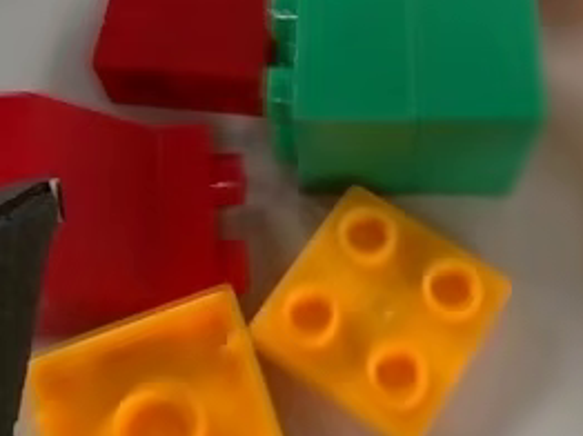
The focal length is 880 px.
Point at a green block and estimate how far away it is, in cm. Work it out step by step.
Position in the image: (406, 63)
Endpoints: (268, 69), (541, 72)
Span in the image = sqrt((541 - 268)^2 + (72 - 69)^2) = 273 px
Real span: about 4.0 cm
Depth = focal length * real span / span in the image = 880 * 4.0 / 273 = 12.9 cm
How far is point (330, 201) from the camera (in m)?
0.146
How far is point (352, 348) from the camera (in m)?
0.125
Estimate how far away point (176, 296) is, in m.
0.125
